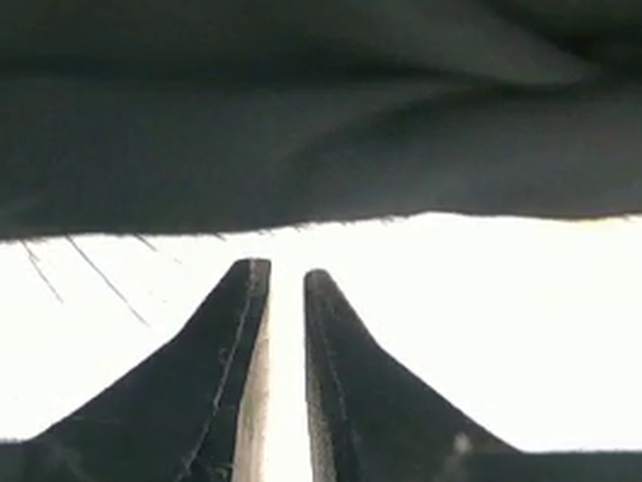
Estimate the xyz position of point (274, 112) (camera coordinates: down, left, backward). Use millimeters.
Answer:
(-18, 6, -131)

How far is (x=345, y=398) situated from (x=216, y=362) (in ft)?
0.056

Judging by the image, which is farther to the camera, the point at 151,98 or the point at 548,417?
the point at 548,417

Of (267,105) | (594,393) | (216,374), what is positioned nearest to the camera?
(216,374)

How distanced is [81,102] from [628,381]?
0.484 ft

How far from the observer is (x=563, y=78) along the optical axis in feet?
0.440

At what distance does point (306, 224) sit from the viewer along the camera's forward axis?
0.145 m

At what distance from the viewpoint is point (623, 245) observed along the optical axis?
0.613ft

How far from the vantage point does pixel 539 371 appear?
216 mm

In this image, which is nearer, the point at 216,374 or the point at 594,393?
the point at 216,374

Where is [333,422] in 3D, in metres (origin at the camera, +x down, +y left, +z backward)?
(0.017, -0.001, -0.089)

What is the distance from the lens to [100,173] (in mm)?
134

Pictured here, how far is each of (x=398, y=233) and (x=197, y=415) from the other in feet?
0.305

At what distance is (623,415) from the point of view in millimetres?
233

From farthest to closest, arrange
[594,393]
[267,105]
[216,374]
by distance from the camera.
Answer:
[594,393], [267,105], [216,374]

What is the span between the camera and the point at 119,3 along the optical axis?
4.96 inches

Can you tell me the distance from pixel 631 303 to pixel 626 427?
49mm

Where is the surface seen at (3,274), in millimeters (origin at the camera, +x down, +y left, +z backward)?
(6, 58, -173)

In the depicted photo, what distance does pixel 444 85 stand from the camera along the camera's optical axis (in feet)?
0.434

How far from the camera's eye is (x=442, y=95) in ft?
0.434

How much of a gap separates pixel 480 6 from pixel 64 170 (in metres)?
0.063
